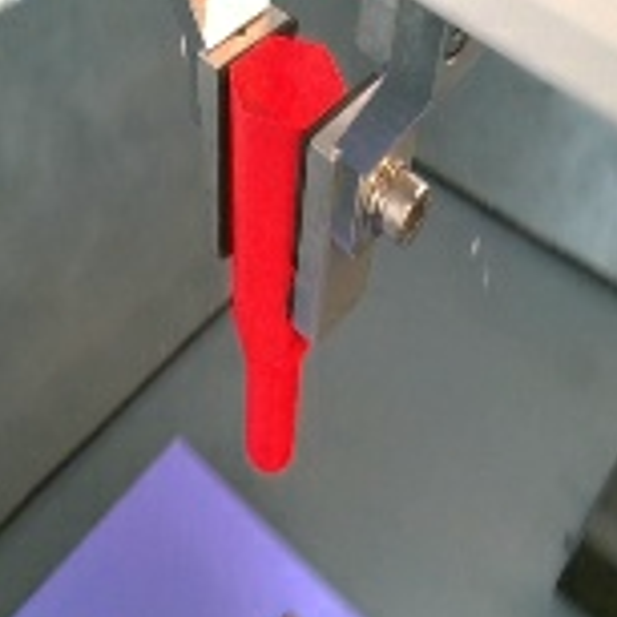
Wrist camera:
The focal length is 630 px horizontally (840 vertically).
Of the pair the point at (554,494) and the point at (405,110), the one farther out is the point at (554,494).
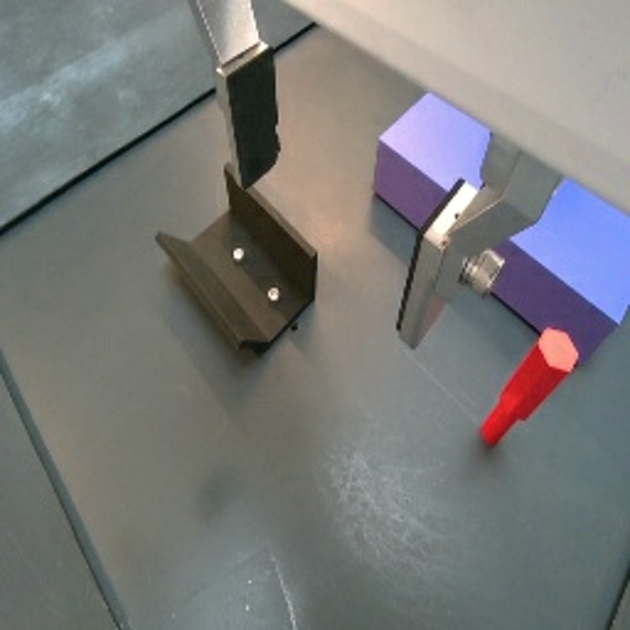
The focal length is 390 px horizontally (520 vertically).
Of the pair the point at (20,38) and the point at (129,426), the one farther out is the point at (20,38).
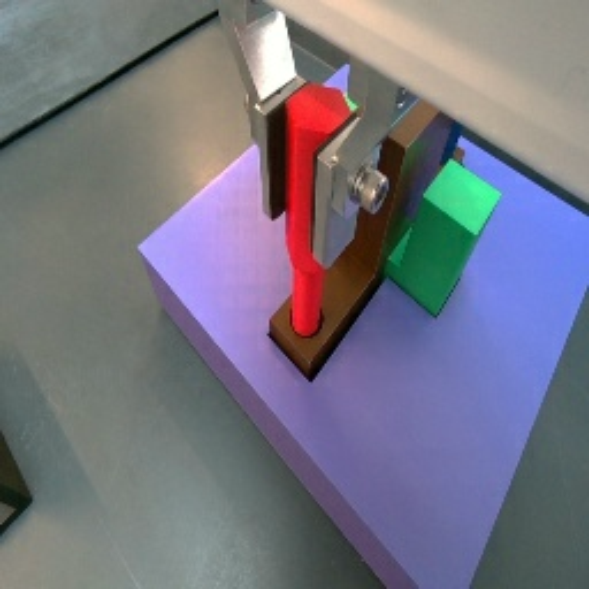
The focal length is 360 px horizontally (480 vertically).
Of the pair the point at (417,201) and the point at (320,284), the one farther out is the point at (417,201).
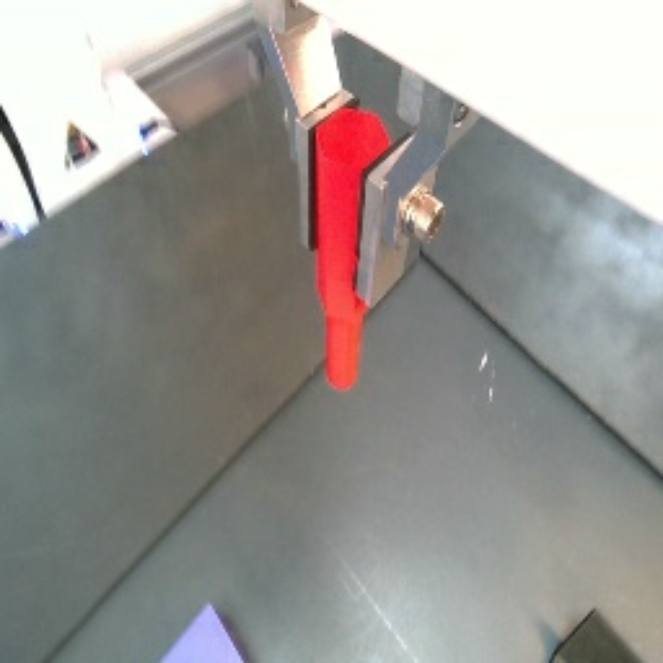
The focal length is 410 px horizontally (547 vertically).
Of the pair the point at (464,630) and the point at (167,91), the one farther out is the point at (167,91).
